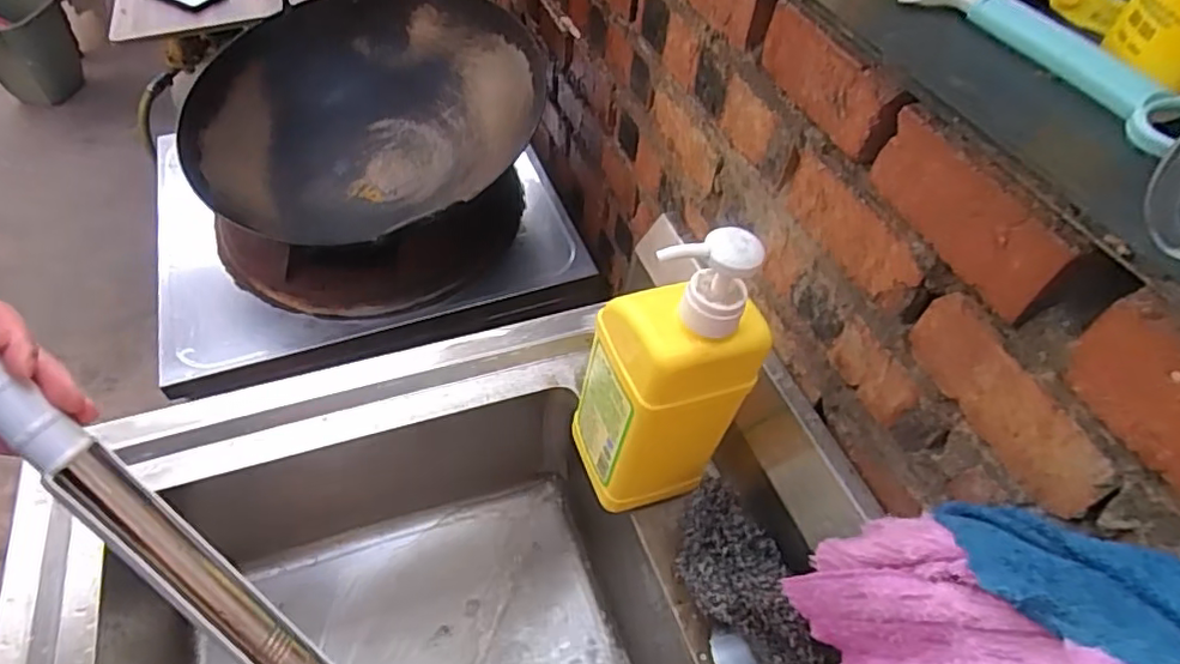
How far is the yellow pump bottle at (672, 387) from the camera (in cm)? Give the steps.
Edges: (752, 232), (598, 501)
Real span ≈ 21.6 cm
Apparent span = √((752 − 598)² + (501 − 232)²) = 310 px
Focal length ≈ 680 px
Depth = focal length × real span / apparent span = 680 × 21.6 / 310 = 47.4 cm
